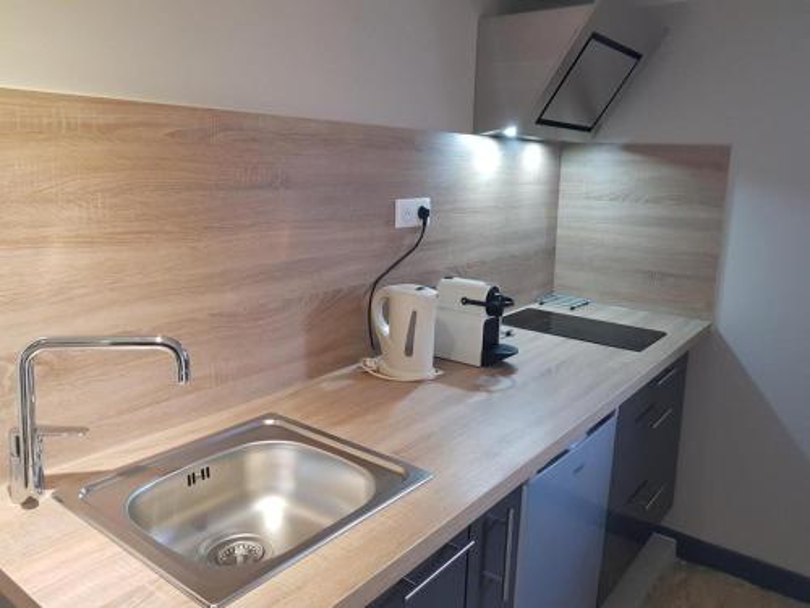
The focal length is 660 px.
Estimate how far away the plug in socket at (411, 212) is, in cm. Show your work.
Edge pixels: (394, 207), (431, 207)
Real size ≈ 10.8 cm
Size in pixels = 431 − 394 = 37 px
Distance from the camera = focal length × real size / size in pixels = 660 × 10.8 / 37 = 192.6 cm
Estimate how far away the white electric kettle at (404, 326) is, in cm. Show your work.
Edge pixels: (400, 284), (400, 381)
Real size ≈ 25.8 cm
Size in pixels = 381 − 284 = 97 px
Distance from the camera = focal length × real size / size in pixels = 660 × 25.8 / 97 = 175.5 cm
